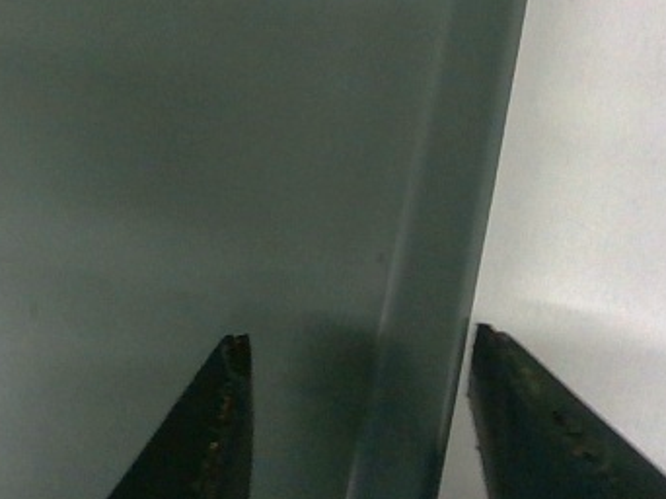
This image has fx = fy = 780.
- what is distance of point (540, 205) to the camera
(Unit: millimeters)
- Looks like 118 mm.
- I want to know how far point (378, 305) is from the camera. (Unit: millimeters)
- Approximately 116 mm.
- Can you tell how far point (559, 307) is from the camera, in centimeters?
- Roughly 11.7 cm from the viewpoint.
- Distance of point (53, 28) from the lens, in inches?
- About 4.7 in.
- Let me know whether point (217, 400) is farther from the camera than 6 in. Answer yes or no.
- no
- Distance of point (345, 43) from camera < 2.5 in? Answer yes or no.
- no
